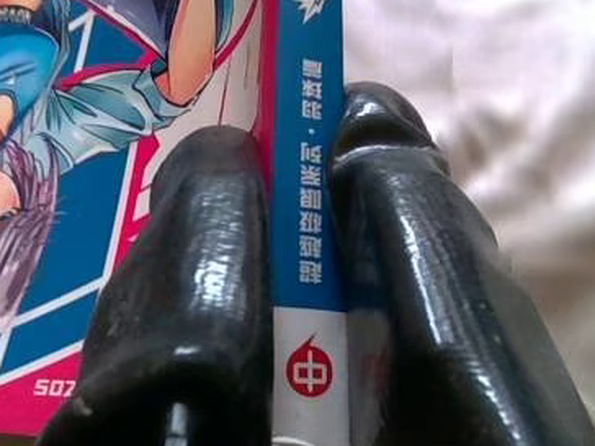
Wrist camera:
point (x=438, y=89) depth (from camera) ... 0.163 m
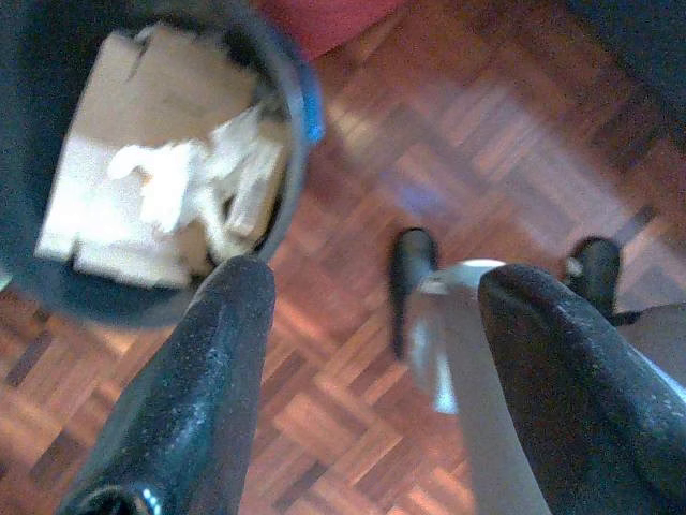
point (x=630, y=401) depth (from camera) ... 0.057 m
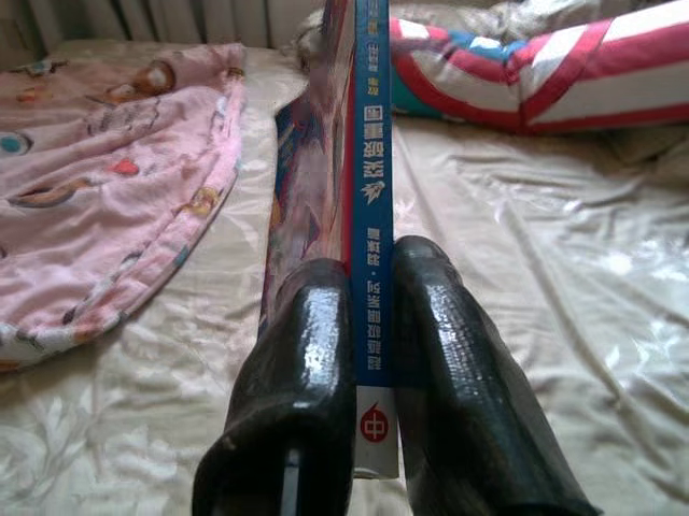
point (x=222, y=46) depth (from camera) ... 1.076 m
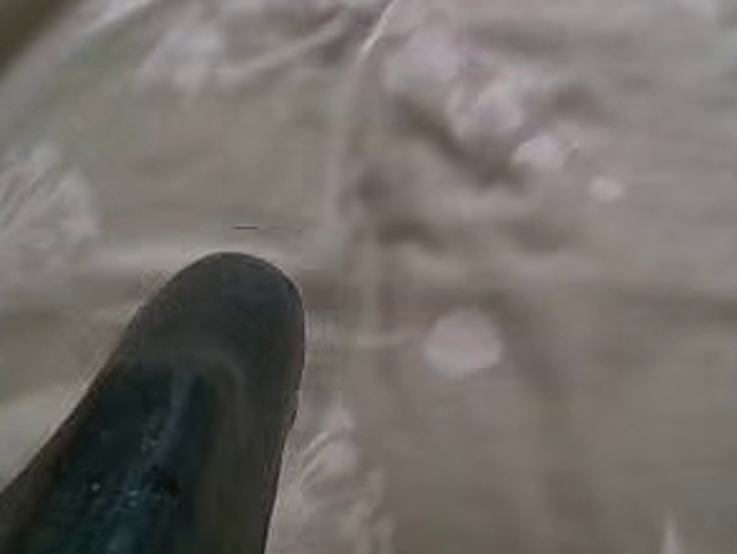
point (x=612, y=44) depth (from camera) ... 0.316 m
